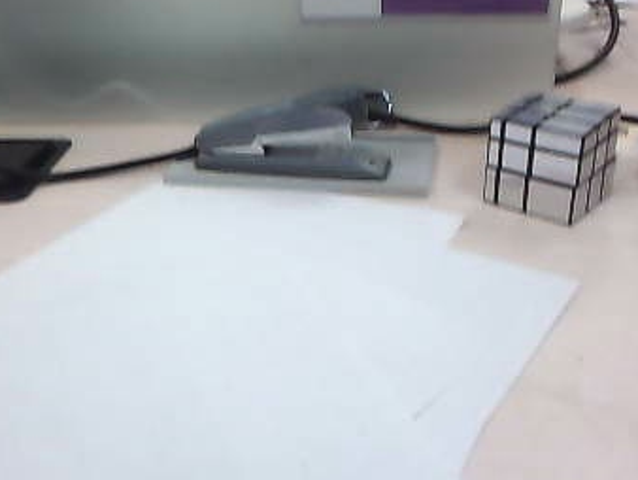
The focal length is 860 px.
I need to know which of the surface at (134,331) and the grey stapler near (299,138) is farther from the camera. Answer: the grey stapler near (299,138)
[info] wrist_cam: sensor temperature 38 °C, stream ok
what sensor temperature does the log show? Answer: 38 °c
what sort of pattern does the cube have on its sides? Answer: it has silvery blocks of uneven sizes separated by black lines.
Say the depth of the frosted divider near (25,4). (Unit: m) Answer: 0.651 m
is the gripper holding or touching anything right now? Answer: no gripper is visible in the photo, and nothing can be seen being held.
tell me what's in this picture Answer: a desk with some blank white paper, a grey stapler, a silver puzzle cube and a black cable in front of a frosted panel.
